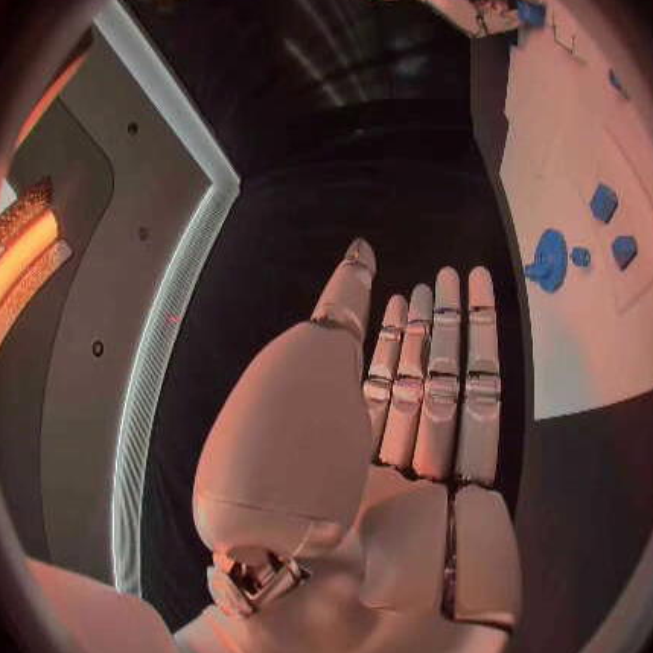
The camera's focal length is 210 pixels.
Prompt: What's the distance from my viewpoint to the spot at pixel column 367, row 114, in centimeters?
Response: 97.3

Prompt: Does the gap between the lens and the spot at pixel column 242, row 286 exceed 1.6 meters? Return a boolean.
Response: False

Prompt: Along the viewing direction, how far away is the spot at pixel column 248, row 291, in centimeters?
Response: 102.2

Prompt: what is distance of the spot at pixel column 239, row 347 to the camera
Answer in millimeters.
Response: 912

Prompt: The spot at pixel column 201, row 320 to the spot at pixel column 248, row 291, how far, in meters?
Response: 0.388

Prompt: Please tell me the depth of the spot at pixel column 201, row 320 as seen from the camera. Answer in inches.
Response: 44.3

